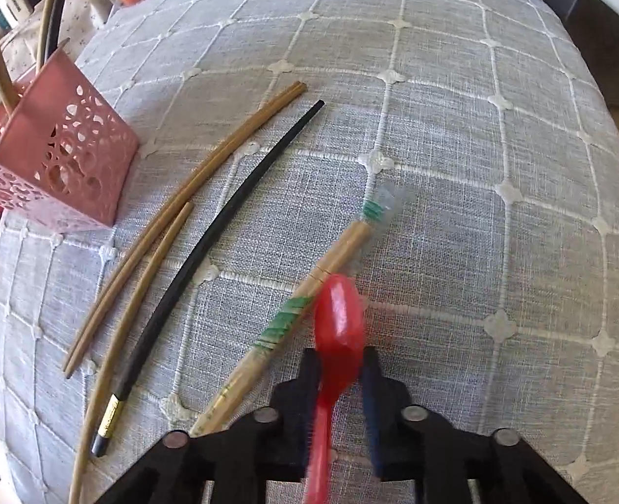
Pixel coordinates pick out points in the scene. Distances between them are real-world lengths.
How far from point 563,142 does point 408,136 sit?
0.109 metres

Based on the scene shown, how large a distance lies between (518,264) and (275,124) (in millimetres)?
147

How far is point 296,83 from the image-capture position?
162 mm

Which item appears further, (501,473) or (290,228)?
(290,228)

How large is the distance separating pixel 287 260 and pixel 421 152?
87 millimetres

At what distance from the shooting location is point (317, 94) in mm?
163

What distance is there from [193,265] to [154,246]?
0.030 meters

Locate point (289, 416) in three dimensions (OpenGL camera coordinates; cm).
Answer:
(-0.7, -4.9, -8.0)

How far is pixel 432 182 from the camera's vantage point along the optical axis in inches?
5.41

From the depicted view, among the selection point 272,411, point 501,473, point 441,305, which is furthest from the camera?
point 441,305

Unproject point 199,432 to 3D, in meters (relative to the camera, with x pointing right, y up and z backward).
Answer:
(-0.055, -0.082, -0.117)

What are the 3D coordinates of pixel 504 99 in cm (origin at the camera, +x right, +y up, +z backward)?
(12.0, 10.2, -14.6)

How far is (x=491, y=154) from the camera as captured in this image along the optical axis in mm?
137

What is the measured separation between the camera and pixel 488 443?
0.055 m

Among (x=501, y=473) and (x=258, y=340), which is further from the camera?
(x=258, y=340)

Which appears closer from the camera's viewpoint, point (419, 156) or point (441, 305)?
point (441, 305)

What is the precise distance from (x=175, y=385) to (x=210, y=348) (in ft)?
0.092

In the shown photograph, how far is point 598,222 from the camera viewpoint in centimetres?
11.5

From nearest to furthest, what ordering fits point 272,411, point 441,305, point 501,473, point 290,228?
point 501,473 → point 272,411 → point 441,305 → point 290,228

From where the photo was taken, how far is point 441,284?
0.404 ft

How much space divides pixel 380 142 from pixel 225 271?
10.1 cm

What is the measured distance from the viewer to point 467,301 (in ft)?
0.391

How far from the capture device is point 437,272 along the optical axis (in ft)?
0.410
